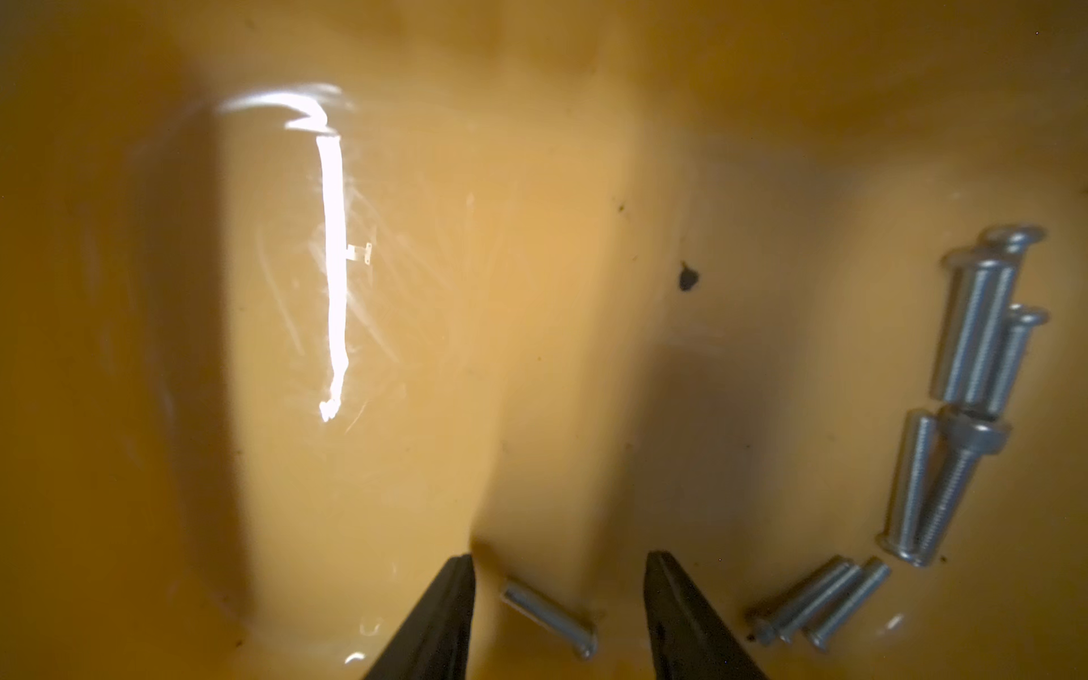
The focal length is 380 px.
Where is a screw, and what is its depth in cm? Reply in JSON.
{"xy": [817, 633], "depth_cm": 11.2}
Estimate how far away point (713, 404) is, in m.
0.098
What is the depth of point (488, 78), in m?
0.073
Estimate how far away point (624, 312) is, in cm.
8.9
